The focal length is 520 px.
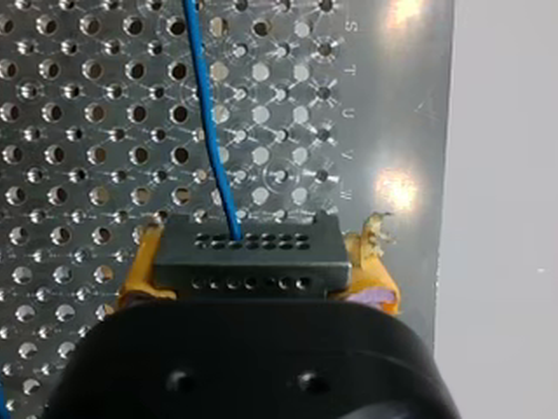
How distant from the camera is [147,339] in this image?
80 millimetres

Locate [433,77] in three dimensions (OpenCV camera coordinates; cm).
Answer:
(7.6, -6.5, 26.3)

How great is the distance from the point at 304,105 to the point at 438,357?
0.156 metres

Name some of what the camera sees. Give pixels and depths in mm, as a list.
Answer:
- connector [244,254]: 117 mm

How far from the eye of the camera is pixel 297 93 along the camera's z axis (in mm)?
258

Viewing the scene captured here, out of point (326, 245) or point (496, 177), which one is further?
point (496, 177)

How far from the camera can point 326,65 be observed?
10.13 inches

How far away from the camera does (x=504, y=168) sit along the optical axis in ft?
0.913

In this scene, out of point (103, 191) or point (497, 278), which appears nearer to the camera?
point (103, 191)

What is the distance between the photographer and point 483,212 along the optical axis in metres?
0.281

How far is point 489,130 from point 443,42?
0.050 metres

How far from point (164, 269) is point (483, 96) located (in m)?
0.215

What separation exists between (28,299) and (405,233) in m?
0.196

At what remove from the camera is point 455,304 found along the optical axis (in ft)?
0.945

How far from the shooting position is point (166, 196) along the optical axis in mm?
259

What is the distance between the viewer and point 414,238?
0.898ft

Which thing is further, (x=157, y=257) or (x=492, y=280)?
(x=492, y=280)

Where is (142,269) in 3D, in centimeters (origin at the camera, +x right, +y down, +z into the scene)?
(-3.2, 1.4, 12.0)
